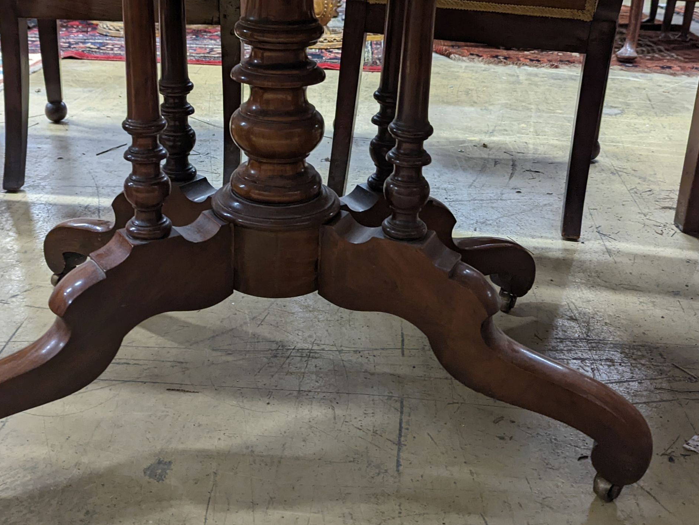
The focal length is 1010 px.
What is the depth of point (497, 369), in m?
1.008
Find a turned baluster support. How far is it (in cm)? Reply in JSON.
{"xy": [175, 0], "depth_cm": 119.5}
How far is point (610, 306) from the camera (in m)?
1.342
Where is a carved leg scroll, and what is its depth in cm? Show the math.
Position in the image: (478, 341)
Opposite edges: (324, 229), (649, 465)
Size in pixels = sqrt((649 - 324)**2 + (465 - 229)**2) = 402 px
Physical size ~ 40.1 cm
Distance = focal length * physical size / size in pixels = 1010 * 40.1 / 402 = 100.7 cm
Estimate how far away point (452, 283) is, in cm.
100.0
